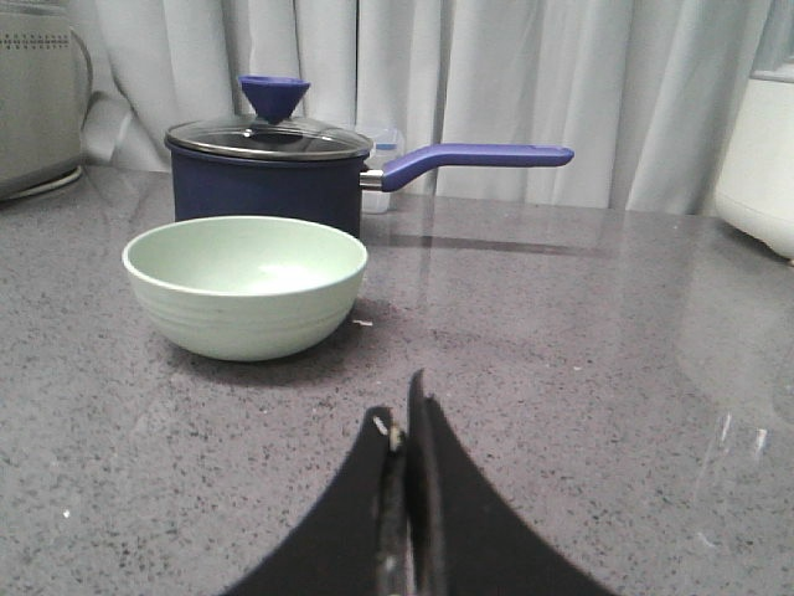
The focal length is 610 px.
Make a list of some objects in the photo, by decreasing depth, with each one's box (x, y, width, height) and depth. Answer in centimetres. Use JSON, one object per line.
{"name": "white curtain", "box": [67, 0, 703, 212], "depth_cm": 69.6}
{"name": "white appliance", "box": [0, 0, 81, 199], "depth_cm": 58.8}
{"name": "white appliance", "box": [715, 0, 79, 264], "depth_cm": 58.2}
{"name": "dark blue saucepan", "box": [165, 77, 408, 159], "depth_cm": 44.5}
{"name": "light green bowl", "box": [123, 216, 244, 145], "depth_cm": 40.6}

